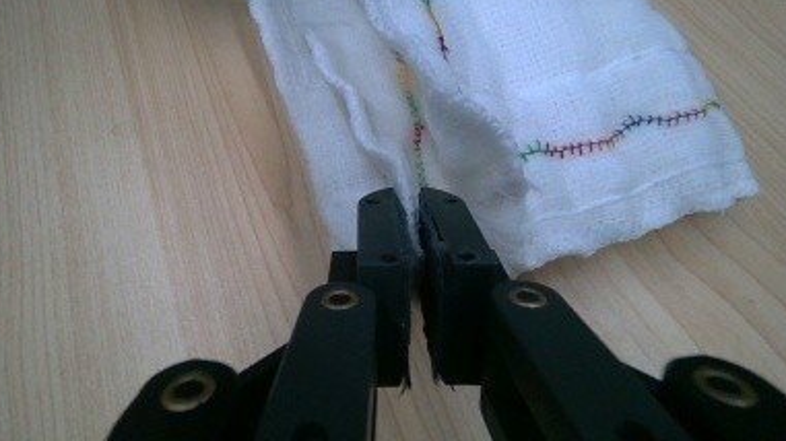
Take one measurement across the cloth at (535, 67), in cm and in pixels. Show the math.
Actual span ≈ 12.5 cm
Opposite edges: (302, 145), (668, 23)
Span in the image = √((668 - 302)² + (145 - 23)²) = 386 px
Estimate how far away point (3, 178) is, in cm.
14.5
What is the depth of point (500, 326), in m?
0.064
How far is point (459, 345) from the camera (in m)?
0.074
